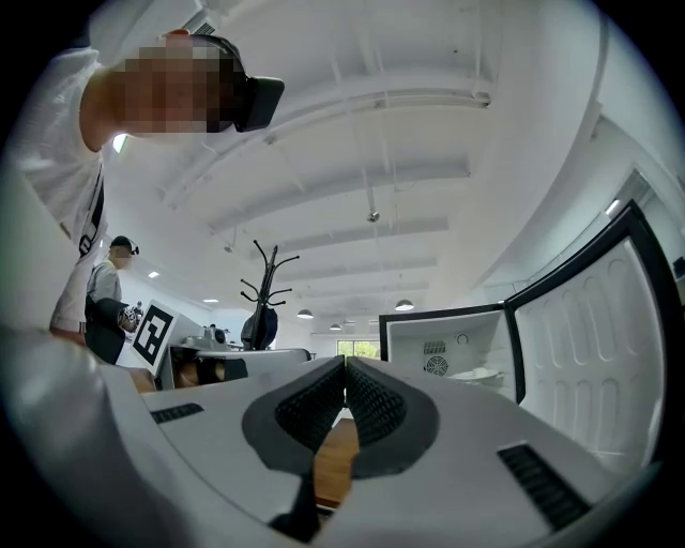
Prompt: What's nearer the camera in this picture, the point at (426, 242) or the point at (370, 269)?
Response: The point at (426, 242).

Prompt: Of the point at (318, 293) and the black coat rack at (261, 300), which is a longer way from the camera?
Response: The point at (318, 293).

Prompt: What is the depth value of the point at (398, 341)?
Response: 0.66 meters.

Prompt: Is it the point at (300, 158) or the point at (311, 323) that's closer to the camera?
Response: The point at (300, 158).

